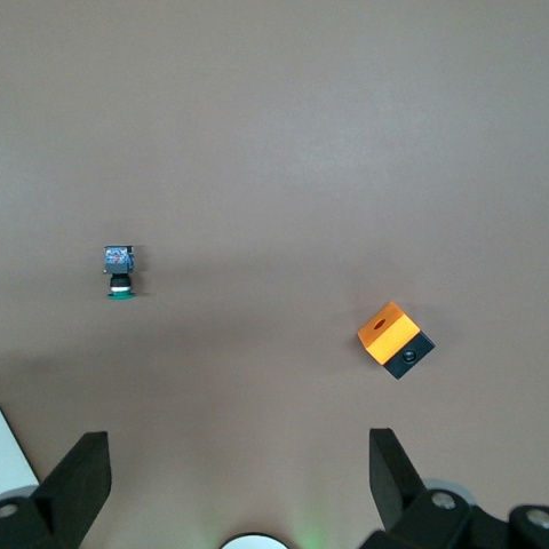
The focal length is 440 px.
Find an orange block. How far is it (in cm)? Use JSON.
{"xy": [389, 331], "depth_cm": 59.7}
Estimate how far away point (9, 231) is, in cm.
66.5
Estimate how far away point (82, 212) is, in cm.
65.6
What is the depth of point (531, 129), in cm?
61.4
